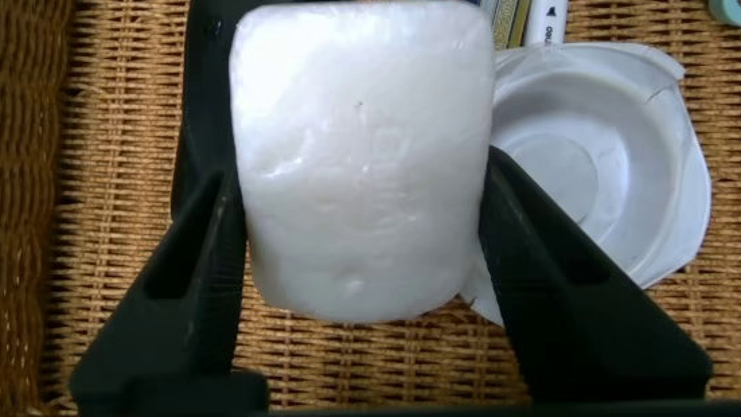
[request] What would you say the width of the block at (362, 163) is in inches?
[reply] 2.3
